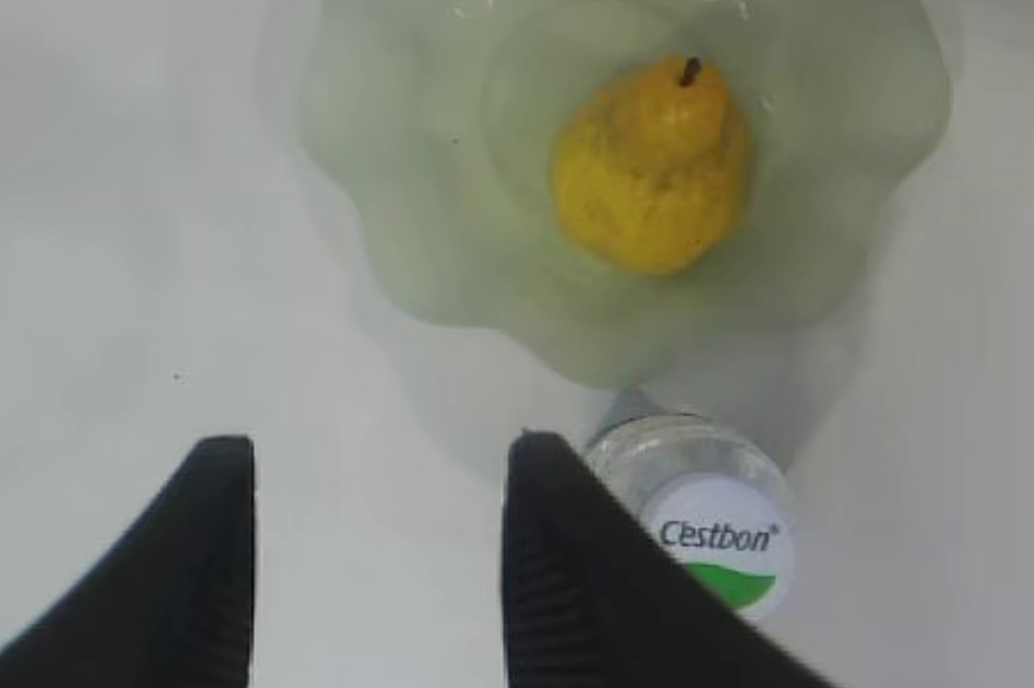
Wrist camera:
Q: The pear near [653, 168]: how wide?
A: The pear near [653, 168]: about 7.1 centimetres.
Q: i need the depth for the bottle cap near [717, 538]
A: Close to 23.8 centimetres.
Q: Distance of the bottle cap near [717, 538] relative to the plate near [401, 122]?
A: approx 23.0 centimetres
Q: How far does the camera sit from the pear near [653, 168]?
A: That's 36.4 centimetres.
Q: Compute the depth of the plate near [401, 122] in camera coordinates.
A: Roughly 43.4 centimetres.
